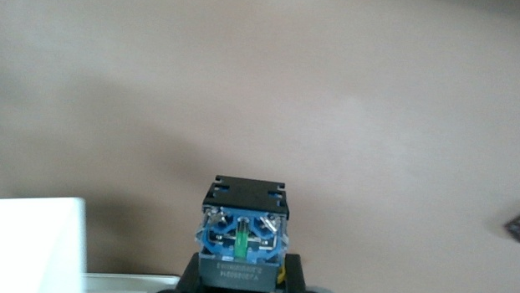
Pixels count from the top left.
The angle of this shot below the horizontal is 80°.
